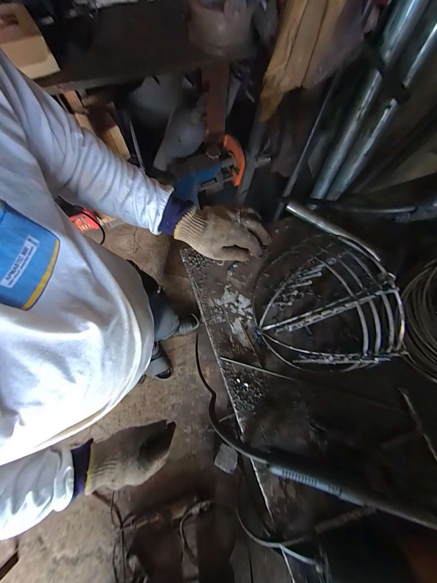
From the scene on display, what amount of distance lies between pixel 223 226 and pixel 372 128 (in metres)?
0.90

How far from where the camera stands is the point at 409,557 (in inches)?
12.01

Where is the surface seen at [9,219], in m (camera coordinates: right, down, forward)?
(-0.154, -0.053, 0.153)

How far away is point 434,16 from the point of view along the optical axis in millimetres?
613

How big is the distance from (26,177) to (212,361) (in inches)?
45.69

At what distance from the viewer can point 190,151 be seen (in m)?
1.00

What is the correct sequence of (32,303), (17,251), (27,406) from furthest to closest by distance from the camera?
(27,406), (32,303), (17,251)

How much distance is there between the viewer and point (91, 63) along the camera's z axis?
681 mm

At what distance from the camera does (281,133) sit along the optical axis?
35.69 inches

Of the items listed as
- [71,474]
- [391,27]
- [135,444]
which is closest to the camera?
[71,474]

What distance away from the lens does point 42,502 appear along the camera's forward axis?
0.962 ft

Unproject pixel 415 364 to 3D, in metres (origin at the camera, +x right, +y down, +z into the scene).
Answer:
(0.347, 0.128, 0.407)

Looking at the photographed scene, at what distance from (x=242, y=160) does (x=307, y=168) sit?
0.49 m

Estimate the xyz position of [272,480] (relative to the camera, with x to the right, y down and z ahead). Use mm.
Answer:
(82, 292, 351)

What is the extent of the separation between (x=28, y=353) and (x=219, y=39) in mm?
1095

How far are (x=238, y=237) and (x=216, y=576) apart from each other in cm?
142.5

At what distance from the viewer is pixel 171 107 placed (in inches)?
49.86

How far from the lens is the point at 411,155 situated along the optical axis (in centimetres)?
82.5

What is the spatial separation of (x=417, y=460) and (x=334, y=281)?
31.2 centimetres

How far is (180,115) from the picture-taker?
34.66 inches

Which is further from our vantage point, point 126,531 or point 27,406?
point 126,531

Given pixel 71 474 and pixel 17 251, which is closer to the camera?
pixel 17 251
